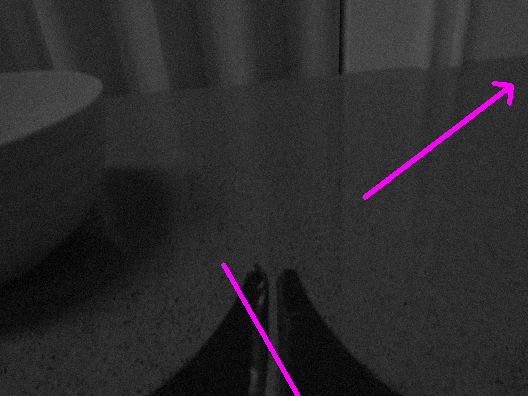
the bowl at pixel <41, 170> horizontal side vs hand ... left
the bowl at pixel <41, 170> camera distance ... 194 mm
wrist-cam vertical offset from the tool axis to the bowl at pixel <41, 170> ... up by 11 mm
